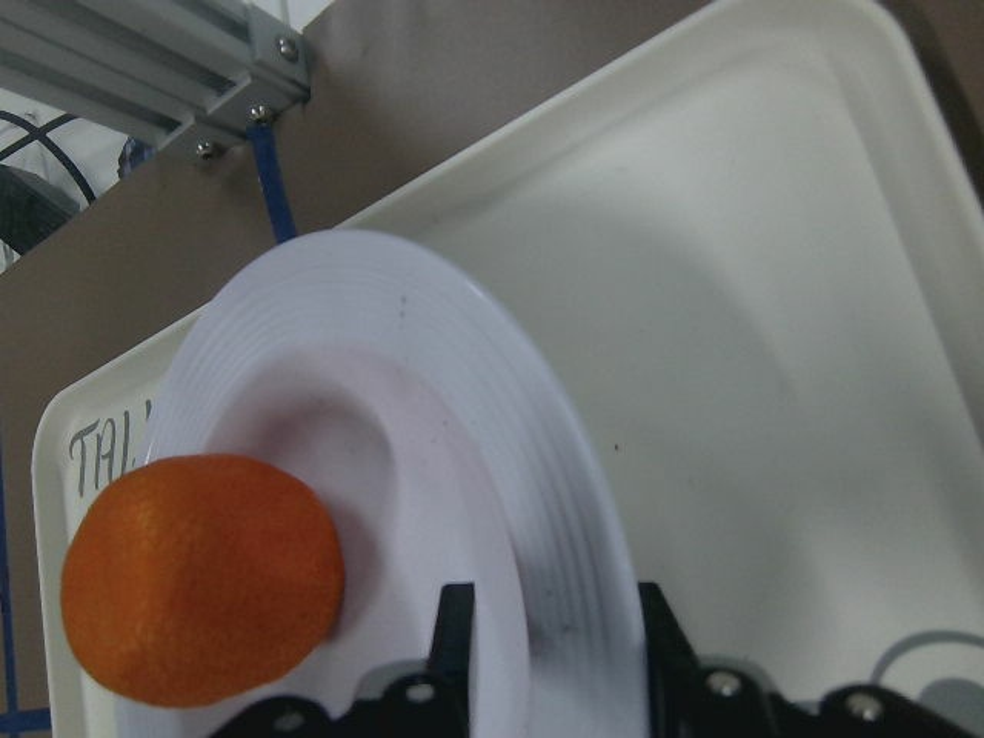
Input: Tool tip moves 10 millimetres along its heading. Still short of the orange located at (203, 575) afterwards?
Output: yes
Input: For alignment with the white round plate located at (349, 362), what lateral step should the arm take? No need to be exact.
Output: left 51 millimetres
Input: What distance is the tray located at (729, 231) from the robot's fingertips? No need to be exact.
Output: approximately 107 millimetres
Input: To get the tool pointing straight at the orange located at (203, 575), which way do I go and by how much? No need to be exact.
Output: left 86 millimetres, up 3 millimetres
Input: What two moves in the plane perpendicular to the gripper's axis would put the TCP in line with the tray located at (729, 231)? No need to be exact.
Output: right 48 millimetres, up 90 millimetres
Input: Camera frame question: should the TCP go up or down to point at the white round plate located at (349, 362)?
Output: up
